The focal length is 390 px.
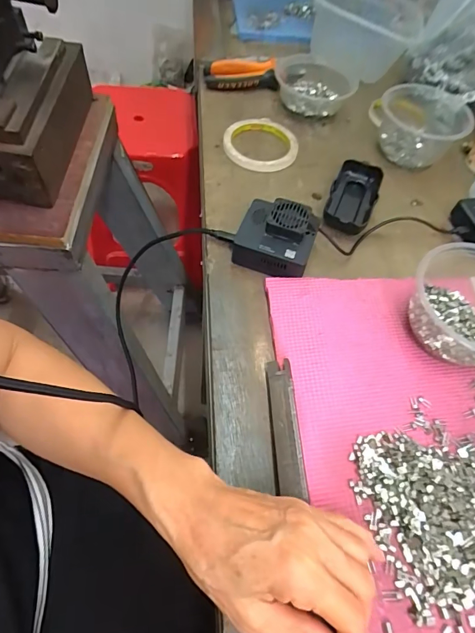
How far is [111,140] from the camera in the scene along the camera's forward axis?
1.985ft

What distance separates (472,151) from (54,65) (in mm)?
556

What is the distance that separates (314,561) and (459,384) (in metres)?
0.23

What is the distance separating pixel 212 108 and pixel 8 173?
0.29 metres

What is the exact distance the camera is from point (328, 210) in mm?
451

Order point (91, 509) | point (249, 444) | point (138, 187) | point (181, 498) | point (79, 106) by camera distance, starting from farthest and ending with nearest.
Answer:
point (138, 187), point (79, 106), point (91, 509), point (249, 444), point (181, 498)

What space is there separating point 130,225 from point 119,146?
0.18 m

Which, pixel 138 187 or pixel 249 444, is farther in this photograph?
pixel 138 187

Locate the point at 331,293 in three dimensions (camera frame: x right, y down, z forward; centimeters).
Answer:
(9.5, -2.3, 39.7)

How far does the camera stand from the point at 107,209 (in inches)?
31.40

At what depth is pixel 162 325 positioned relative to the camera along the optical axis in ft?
3.90

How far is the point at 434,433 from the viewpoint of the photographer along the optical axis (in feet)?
1.08

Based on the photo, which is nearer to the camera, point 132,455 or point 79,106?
point 132,455

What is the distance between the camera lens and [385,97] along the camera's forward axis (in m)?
0.52

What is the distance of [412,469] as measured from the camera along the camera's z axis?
30.7 centimetres

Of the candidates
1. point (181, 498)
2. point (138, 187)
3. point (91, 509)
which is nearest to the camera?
point (181, 498)

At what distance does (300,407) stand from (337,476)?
60 millimetres

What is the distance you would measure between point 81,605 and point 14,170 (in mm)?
482

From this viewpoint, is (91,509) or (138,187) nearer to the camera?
(91,509)

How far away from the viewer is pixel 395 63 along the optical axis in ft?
1.98

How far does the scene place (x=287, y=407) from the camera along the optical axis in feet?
1.07

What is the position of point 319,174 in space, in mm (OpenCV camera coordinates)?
(106, -184, 509)

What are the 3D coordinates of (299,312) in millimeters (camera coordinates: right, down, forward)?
(60, -4, 381)
